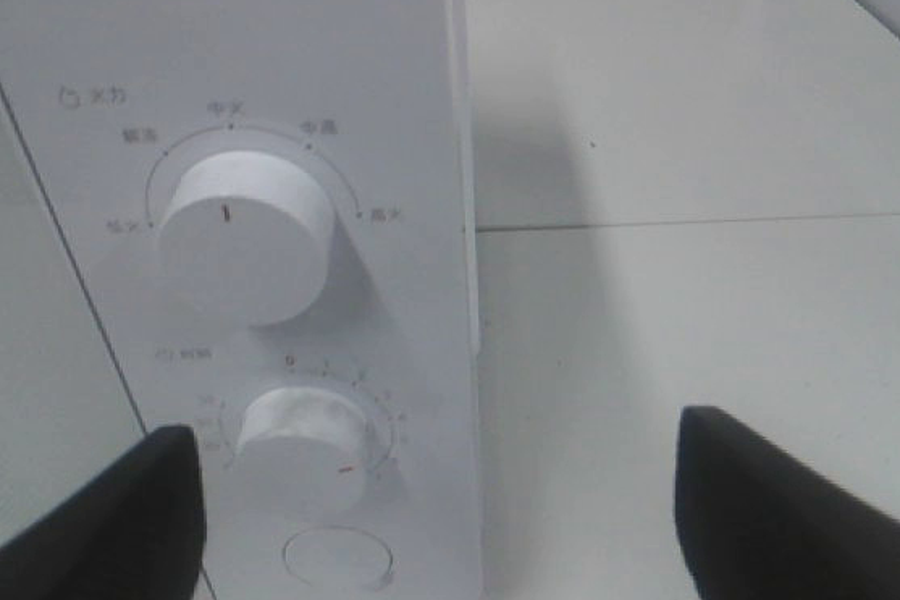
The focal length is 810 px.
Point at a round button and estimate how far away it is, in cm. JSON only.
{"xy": [244, 233], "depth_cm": 16.5}
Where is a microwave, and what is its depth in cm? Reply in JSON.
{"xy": [191, 175], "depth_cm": 16.9}
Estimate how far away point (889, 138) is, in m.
0.548
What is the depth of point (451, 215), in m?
0.181
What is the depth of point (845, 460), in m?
0.347
